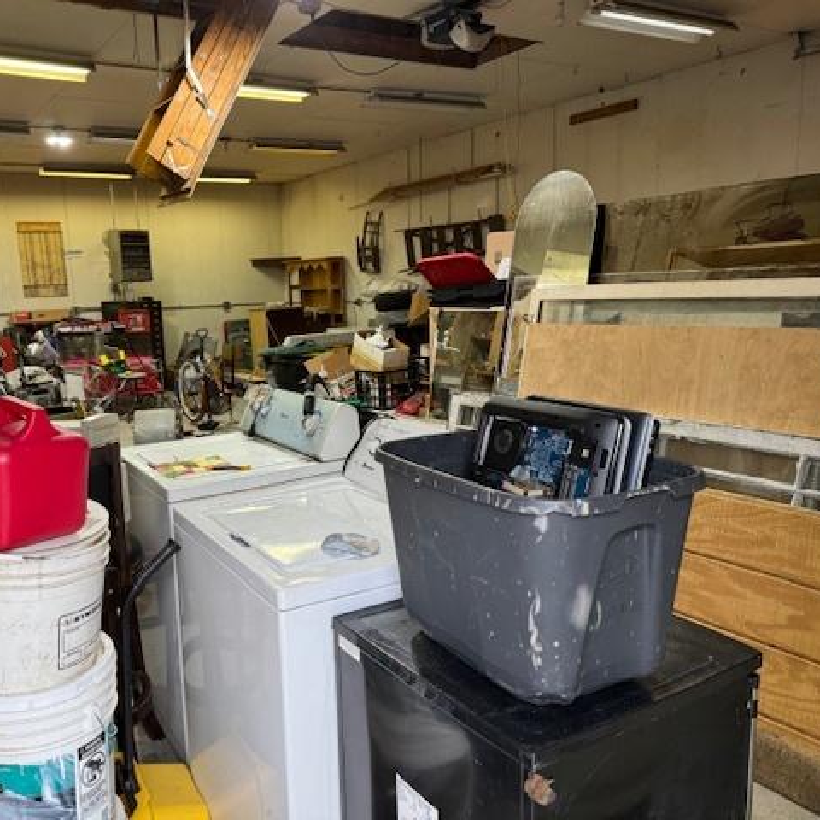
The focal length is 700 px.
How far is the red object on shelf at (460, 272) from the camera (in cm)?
341.4
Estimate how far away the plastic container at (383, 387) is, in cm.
390.3
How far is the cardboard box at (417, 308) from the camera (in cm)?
517.2
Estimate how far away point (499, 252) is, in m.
4.555
